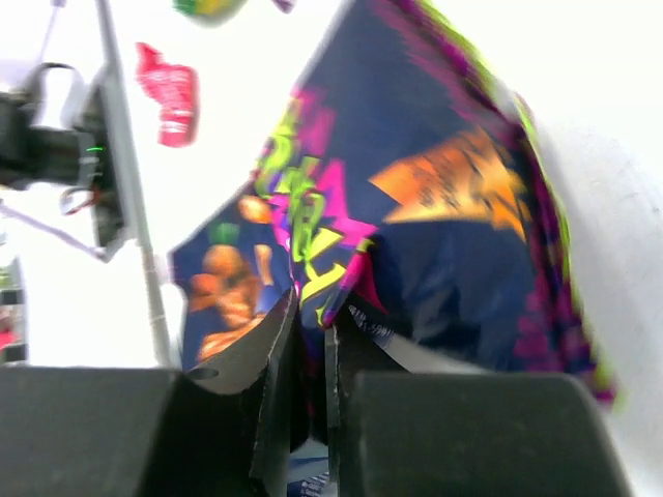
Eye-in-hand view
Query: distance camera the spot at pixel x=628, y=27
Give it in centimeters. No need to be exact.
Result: The depth of the spot at pixel x=628, y=27 is 14 centimeters.
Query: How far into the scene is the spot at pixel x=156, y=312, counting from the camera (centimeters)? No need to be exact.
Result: The range from the camera to the spot at pixel x=156, y=312 is 39 centimeters.
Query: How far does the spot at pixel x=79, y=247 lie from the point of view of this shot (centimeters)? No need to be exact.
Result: The camera sees the spot at pixel x=79, y=247 at a depth of 56 centimeters.
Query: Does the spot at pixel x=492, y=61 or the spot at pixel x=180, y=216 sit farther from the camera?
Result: Looking at the spot at pixel x=492, y=61 and the spot at pixel x=180, y=216, the one further back is the spot at pixel x=180, y=216.
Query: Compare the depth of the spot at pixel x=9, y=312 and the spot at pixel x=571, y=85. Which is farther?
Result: Out of the spot at pixel x=9, y=312 and the spot at pixel x=571, y=85, the one further from the camera is the spot at pixel x=9, y=312.
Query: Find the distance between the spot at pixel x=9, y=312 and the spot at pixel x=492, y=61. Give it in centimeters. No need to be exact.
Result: The distance from the spot at pixel x=9, y=312 to the spot at pixel x=492, y=61 is 93 centimeters.
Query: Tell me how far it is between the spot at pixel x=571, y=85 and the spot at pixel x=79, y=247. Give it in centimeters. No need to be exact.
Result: The real-world distance between the spot at pixel x=571, y=85 and the spot at pixel x=79, y=247 is approximately 60 centimeters.
